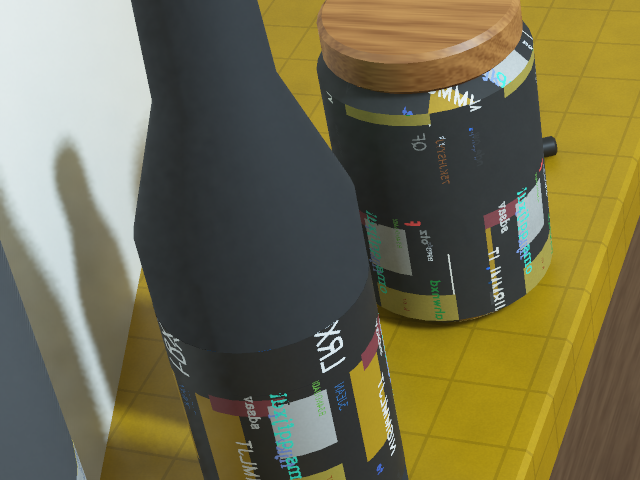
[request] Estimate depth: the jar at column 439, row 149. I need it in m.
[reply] roughly 0.538 metres
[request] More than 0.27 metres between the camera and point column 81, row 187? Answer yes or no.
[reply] yes
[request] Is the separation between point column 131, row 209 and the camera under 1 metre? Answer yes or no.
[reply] yes
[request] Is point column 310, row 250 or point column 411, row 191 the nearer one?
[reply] point column 310, row 250
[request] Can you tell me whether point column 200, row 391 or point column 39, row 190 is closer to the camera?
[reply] point column 200, row 391
